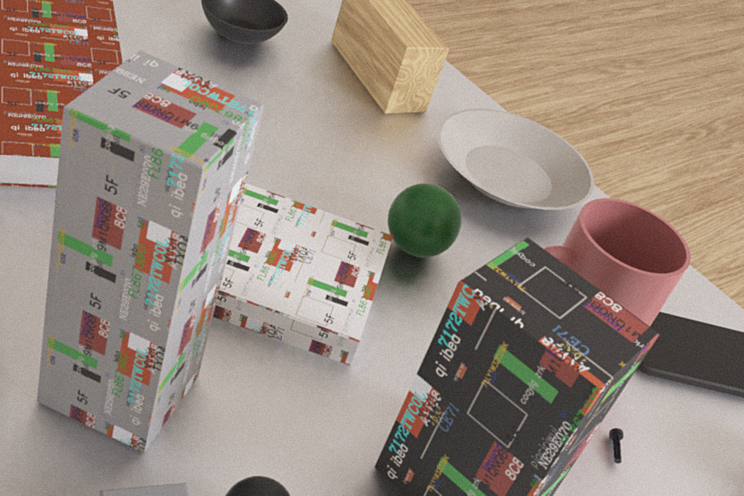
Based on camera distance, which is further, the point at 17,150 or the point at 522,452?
the point at 17,150

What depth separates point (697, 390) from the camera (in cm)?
72.5

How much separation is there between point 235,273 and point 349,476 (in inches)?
6.21

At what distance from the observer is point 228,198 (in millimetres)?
486

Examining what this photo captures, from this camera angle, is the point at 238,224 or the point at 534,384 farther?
the point at 238,224

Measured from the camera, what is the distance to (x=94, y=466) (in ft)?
1.753

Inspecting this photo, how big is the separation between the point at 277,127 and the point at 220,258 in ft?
1.080

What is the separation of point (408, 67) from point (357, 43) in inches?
3.22

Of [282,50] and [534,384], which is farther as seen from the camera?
[282,50]

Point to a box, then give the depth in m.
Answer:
(513, 381), 0.490 m

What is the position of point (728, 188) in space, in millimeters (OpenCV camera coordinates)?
(930, -155, 2532)

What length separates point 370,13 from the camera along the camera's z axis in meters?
0.905

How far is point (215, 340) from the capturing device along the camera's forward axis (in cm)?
62.9

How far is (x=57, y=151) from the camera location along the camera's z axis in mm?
685

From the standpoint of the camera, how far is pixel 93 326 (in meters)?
0.504

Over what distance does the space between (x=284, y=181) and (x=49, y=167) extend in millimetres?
182

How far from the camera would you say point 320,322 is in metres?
0.634

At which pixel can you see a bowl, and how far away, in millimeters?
(246, 18), 955 millimeters

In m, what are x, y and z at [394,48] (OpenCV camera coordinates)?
(0.020, -0.180, 0.876)
